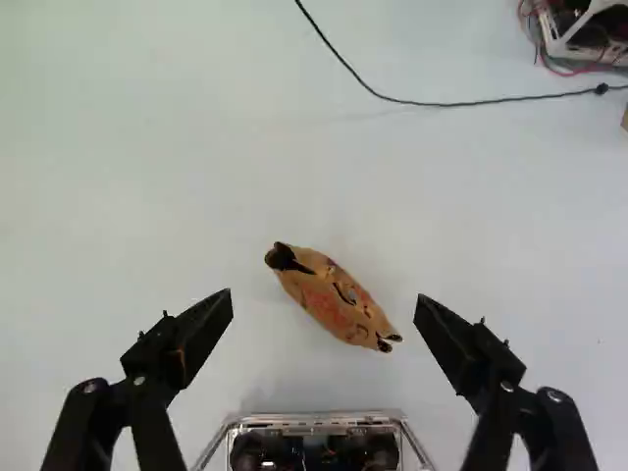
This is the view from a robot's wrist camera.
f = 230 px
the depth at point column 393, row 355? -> about 81.8 cm
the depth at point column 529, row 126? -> about 95.7 cm
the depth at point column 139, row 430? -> about 8.4 cm
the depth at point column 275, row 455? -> about 65.1 cm
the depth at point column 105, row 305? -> about 85.6 cm
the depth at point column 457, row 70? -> about 100.9 cm
